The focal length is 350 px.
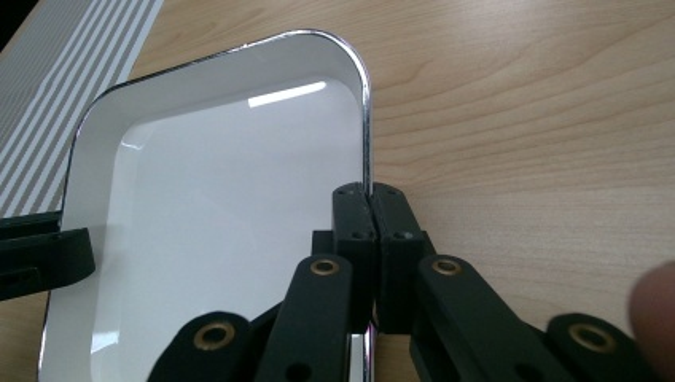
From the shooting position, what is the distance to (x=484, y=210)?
5.82 inches

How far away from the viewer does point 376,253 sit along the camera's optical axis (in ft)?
0.255

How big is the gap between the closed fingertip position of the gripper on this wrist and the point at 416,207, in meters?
0.055

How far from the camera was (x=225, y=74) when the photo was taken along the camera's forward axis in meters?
0.163

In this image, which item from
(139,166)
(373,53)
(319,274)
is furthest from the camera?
(373,53)

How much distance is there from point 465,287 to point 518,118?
0.125 meters

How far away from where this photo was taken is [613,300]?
0.388 feet

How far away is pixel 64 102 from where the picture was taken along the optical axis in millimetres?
347

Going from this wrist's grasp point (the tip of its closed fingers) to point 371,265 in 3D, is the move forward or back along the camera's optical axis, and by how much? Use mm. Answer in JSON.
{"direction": "back", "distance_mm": 36}

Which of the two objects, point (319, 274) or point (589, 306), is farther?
point (589, 306)

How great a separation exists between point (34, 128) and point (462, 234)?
0.419 m

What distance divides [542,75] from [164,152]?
0.633ft

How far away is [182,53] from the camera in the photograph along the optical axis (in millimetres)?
304

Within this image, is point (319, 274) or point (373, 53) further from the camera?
point (373, 53)

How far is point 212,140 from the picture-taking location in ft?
0.573

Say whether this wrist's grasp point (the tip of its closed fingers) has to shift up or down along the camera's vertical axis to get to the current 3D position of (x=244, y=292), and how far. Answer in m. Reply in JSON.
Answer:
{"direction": "down", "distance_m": 0.035}

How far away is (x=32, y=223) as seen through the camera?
0.505ft

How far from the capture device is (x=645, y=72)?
5.83 inches

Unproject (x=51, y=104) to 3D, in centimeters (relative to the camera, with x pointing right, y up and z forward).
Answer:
(-29.7, 9.0, 35.7)

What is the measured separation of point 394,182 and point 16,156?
377 mm

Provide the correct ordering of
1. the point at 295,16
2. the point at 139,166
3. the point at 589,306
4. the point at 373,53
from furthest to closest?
the point at 295,16, the point at 373,53, the point at 139,166, the point at 589,306

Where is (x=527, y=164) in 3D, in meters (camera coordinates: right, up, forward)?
(0.083, 0.011, 0.149)

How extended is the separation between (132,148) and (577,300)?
214mm

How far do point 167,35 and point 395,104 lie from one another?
25.8 cm

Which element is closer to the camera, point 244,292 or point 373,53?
point 244,292

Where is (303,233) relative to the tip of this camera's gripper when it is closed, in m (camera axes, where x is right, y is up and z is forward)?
(-0.022, -0.010, 0.024)

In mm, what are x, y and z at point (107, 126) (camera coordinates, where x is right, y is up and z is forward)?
(-117, 33, 176)
